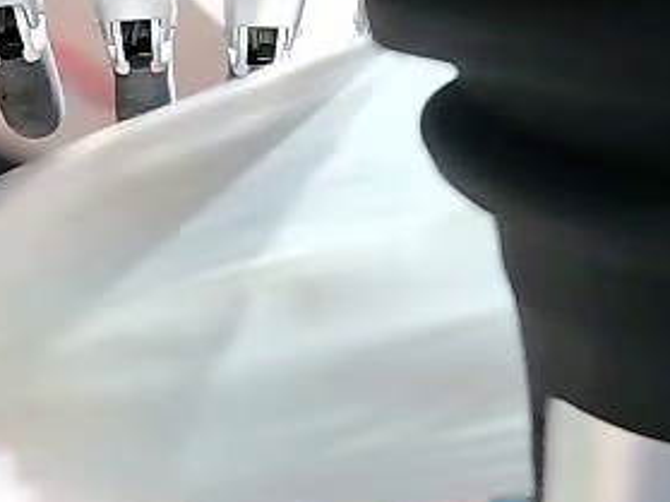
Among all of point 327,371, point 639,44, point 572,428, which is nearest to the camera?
point 639,44

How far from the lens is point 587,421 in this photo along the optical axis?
86mm

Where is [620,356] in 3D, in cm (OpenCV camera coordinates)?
(2.7, 1.0, 7.8)

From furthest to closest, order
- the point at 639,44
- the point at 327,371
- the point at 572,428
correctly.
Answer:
1. the point at 327,371
2. the point at 572,428
3. the point at 639,44

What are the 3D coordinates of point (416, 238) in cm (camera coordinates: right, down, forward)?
(1.4, -0.2, 13.5)

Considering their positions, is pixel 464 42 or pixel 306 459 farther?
pixel 306 459

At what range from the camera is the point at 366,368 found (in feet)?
0.41

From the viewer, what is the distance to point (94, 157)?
0.421ft

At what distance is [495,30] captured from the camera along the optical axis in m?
0.06

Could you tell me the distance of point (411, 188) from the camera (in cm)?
13.3

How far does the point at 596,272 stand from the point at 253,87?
2.58 inches

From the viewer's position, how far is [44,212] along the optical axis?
0.14m

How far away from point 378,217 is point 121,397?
2.23 inches

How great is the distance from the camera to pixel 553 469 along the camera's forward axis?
93mm

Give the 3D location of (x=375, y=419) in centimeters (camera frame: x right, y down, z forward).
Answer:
(0.7, 2.8, 12.4)

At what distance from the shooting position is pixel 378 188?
0.13m

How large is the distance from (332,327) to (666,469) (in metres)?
0.06

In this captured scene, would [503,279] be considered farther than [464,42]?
Yes

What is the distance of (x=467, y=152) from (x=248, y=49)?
7.6cm

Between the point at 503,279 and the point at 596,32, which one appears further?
the point at 503,279

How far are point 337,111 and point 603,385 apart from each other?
59 millimetres

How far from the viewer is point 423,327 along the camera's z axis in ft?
0.45

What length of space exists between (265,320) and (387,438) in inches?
1.09
